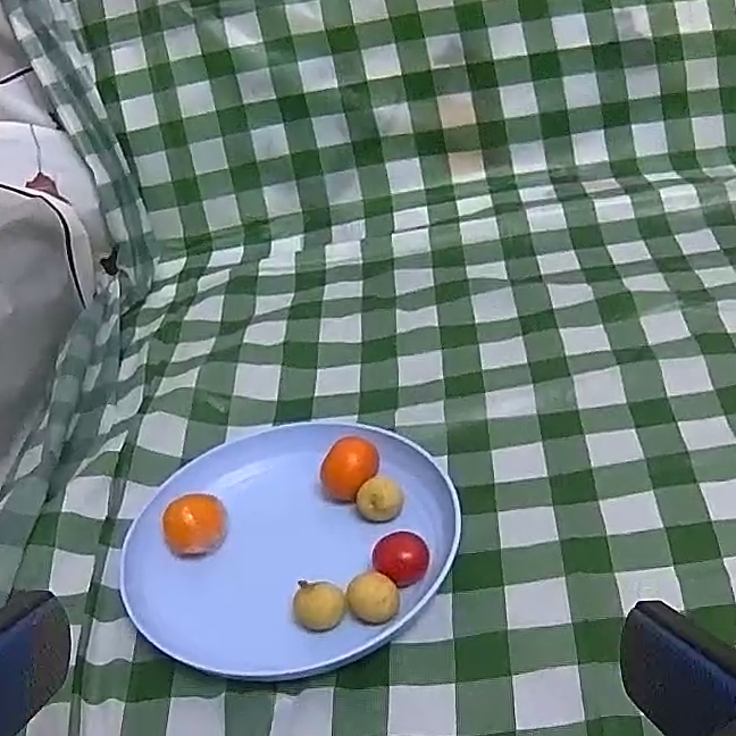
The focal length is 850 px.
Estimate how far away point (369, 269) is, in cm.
72.6
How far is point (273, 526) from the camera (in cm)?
50.9
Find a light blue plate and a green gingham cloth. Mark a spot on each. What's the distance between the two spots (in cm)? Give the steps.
Light blue plate: at (217, 613), depth ≈ 46.2 cm
Green gingham cloth: at (501, 106), depth ≈ 76.0 cm
Offset across the image ≈ 45.2 cm
Depth offset = 76.0 - 46.2 = 29.8 cm
Total distance = √(offset across the image² + depth offset²) = √(45.2² + 29.8²) = 54.1 cm
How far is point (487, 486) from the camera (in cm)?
50.5
